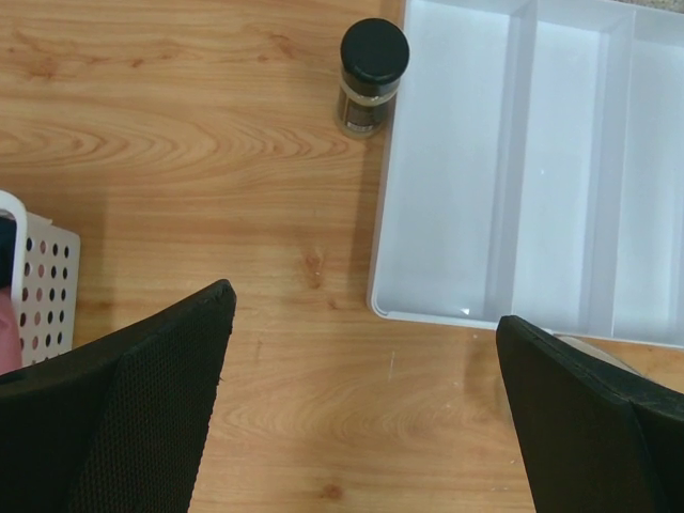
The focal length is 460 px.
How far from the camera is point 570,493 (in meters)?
0.094

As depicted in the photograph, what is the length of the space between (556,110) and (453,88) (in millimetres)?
90

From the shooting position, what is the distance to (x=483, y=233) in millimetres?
367

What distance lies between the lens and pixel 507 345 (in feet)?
0.447

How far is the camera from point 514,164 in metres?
0.365

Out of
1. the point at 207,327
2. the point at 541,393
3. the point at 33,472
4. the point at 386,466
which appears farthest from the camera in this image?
the point at 386,466

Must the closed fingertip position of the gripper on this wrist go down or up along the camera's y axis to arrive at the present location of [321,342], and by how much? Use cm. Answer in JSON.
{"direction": "down", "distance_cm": 4.6}

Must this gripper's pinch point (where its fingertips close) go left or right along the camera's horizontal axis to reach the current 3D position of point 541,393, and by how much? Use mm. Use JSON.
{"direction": "right", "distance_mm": 42}

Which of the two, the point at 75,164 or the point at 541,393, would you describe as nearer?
the point at 541,393

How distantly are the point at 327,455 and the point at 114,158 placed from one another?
278mm

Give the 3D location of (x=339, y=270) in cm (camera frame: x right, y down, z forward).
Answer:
(-0.2, 1.1, 36.1)

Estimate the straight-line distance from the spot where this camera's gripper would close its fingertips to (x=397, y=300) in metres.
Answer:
0.213

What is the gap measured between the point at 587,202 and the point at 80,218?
40.1 cm

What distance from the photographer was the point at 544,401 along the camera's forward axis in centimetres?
10.7

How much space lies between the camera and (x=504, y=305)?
0.349m

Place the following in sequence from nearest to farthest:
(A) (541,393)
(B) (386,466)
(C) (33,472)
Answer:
(C) (33,472)
(A) (541,393)
(B) (386,466)

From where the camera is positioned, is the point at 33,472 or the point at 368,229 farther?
the point at 368,229

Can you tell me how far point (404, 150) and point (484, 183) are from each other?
71 mm

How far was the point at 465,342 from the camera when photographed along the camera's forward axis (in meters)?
0.362

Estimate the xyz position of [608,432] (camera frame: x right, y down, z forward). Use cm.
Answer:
(4.8, 3.2, 7.9)

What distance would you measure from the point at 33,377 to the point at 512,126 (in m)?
0.374

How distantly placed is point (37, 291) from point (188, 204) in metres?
0.116

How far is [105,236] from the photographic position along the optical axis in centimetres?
35.3

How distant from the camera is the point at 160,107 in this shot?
0.364 metres

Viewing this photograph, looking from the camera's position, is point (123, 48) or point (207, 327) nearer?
point (207, 327)

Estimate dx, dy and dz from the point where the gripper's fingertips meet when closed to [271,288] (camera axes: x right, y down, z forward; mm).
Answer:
(-60, 4, 208)

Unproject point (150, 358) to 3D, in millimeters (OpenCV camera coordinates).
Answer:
(-40, 21, 97)
